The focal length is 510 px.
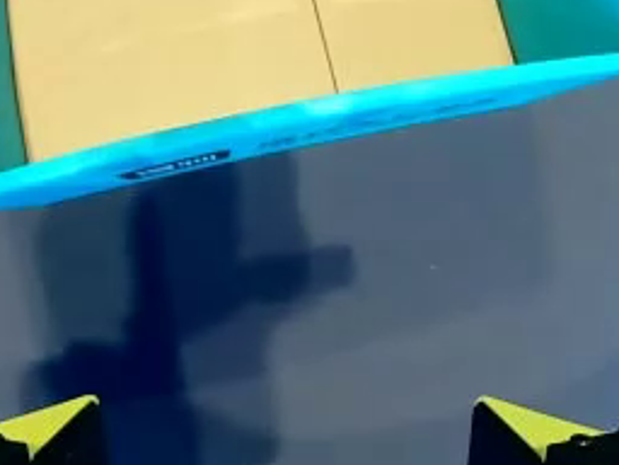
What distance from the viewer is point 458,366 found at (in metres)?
0.37

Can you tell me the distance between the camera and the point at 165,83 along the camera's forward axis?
313 millimetres

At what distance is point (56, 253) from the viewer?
0.31 metres

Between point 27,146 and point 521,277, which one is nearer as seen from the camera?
point 27,146

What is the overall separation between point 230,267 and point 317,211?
0.07m

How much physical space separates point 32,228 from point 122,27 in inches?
5.80

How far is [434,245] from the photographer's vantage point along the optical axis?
357mm

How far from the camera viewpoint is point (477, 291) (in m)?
0.37

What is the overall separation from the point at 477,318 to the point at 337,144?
167 mm

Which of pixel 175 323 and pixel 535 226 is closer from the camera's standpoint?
pixel 175 323

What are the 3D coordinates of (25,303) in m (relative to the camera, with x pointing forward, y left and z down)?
(0.309, 0.193, 0.051)

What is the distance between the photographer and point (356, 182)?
0.34 meters

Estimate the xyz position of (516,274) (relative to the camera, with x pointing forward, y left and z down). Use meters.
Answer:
(0.371, -0.159, 0.033)

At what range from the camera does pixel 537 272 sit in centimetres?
37.5

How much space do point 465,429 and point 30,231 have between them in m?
0.35

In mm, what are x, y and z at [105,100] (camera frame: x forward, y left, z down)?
(307, 133, -85)

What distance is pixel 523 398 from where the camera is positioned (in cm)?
38.2

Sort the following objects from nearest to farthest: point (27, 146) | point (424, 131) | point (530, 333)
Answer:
point (27, 146) < point (424, 131) < point (530, 333)

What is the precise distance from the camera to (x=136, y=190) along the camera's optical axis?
0.32 metres

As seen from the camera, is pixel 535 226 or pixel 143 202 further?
pixel 535 226

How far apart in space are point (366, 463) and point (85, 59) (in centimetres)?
35.3

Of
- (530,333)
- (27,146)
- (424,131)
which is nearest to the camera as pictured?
(27,146)

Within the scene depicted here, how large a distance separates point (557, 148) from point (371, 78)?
0.16m
